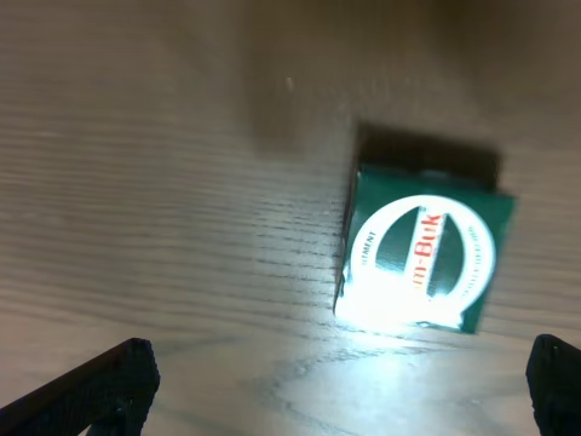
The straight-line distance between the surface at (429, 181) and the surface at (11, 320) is 22.5 cm.
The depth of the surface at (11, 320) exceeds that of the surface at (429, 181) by 8.2 cm.
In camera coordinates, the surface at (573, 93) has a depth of 14.1 cm.
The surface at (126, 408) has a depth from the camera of 8.7 cm.
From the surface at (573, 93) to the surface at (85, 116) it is 19.9 cm.
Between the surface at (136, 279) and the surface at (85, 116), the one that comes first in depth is the surface at (85, 116).
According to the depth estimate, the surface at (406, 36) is 14.5 cm from the camera.
